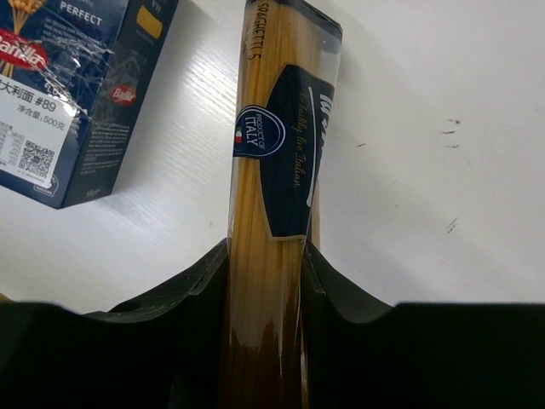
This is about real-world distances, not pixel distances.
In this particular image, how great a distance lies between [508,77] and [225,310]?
1.065ft

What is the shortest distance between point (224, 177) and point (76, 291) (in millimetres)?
197

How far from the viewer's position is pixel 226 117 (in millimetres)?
311

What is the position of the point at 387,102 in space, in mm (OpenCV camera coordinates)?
(98, -91, 304)

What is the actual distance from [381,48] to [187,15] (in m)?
0.176

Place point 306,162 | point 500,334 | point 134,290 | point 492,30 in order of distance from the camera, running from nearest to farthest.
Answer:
point 500,334
point 306,162
point 492,30
point 134,290

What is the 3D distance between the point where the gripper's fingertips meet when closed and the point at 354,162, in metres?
0.189

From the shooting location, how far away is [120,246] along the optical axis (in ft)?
1.093

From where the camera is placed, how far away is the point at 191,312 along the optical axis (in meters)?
0.081

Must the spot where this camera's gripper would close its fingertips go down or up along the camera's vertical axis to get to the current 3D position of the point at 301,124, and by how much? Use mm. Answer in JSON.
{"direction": "up", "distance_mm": 54}

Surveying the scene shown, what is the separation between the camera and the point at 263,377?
11.3 cm

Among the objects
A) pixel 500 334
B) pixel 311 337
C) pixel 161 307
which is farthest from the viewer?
pixel 311 337

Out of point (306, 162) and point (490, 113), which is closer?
point (306, 162)

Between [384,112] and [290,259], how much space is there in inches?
8.83

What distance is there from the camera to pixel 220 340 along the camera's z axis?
0.117 m

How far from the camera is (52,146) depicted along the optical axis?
0.243 m

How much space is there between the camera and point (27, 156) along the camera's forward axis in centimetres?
24.4

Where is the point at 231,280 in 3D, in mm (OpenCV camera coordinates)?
(-18, 29, 125)

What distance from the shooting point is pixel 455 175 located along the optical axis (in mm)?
313

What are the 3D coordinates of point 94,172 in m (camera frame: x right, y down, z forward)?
(-0.155, -0.025, 0.276)

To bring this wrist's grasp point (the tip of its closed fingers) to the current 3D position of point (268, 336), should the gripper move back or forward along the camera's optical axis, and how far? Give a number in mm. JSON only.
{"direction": "back", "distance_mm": 32}

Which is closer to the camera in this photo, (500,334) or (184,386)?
(500,334)

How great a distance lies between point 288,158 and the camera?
0.141 meters

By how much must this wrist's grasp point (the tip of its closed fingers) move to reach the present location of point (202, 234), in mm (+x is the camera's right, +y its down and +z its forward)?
(-71, 13, 180)

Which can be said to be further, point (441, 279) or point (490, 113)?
point (441, 279)

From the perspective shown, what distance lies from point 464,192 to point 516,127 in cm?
7.5

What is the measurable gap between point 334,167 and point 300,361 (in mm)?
219
